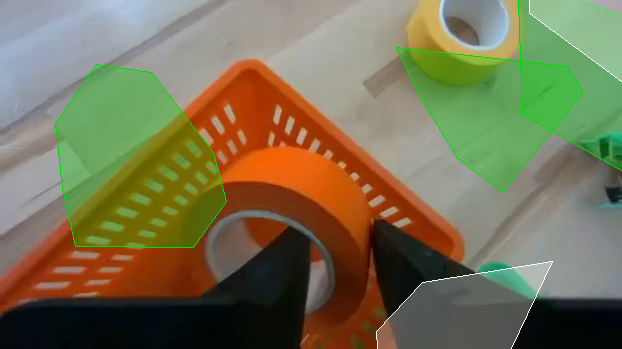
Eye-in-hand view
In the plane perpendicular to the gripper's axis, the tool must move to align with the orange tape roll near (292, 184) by 0.016 m left and 0.024 m up.
